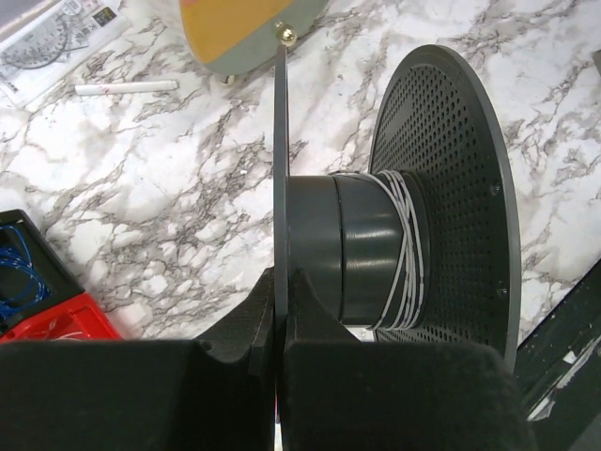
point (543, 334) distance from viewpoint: 473 mm.
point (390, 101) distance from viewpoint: 216 mm.
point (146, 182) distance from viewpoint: 455 mm.
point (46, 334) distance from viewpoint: 390 mm.
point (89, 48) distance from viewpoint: 469 mm.
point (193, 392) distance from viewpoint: 38 mm.
